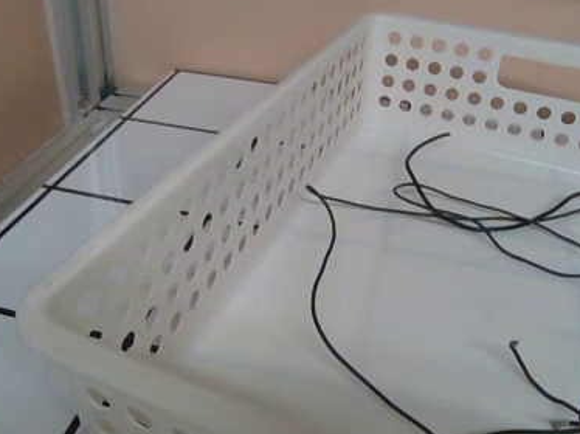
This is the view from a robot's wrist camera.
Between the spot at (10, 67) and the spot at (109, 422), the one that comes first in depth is the spot at (109, 422).
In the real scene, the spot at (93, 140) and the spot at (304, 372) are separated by two hundred forty-six millimetres, point to point.
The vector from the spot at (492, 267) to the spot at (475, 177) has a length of eighty-nine millimetres.
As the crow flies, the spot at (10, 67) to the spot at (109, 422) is three hundred forty-three millimetres.
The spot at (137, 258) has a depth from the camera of two hundred ten millimetres.
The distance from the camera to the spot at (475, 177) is three hundred ninety-one millimetres.
